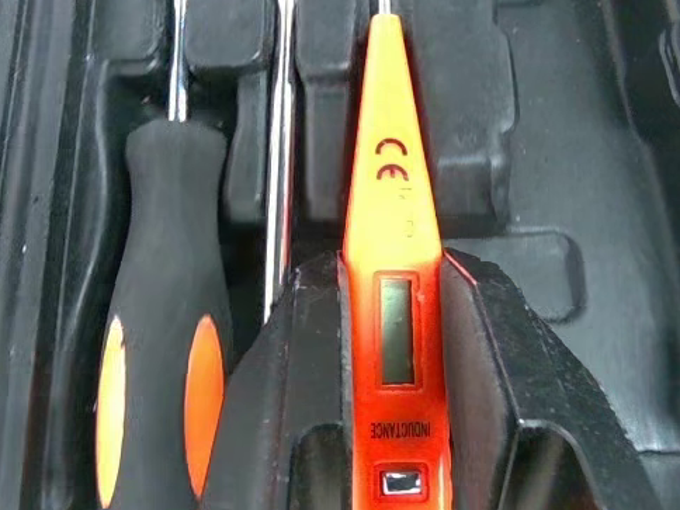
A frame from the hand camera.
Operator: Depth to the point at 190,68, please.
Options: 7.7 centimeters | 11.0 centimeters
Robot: 11.0 centimeters
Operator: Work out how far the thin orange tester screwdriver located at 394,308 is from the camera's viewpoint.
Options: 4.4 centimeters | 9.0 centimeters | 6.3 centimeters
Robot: 9.0 centimeters
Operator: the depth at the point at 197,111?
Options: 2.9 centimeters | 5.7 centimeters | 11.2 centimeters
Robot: 11.2 centimeters
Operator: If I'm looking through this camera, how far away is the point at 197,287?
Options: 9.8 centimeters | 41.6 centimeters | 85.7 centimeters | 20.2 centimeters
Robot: 9.8 centimeters
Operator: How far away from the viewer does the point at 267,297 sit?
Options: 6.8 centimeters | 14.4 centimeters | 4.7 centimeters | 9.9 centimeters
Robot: 9.9 centimeters
